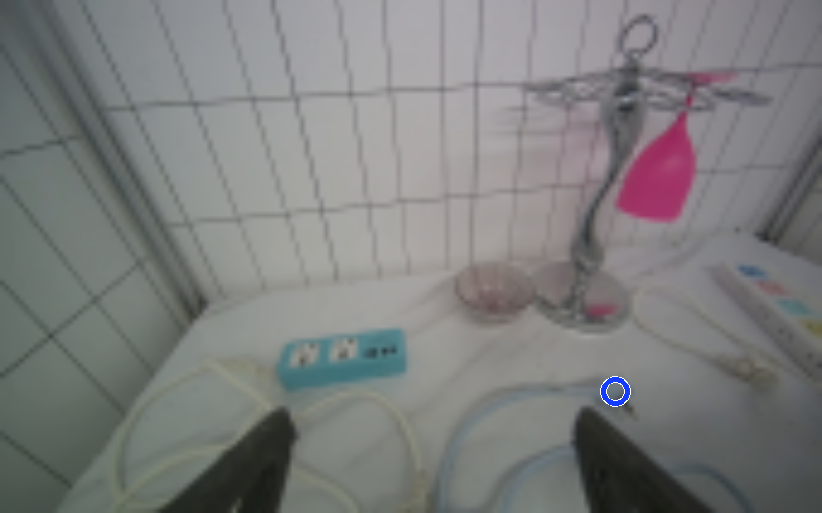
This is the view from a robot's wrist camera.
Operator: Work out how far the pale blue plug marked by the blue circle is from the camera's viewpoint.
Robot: Around 33.2cm
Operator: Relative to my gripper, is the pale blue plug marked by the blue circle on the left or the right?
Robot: Right
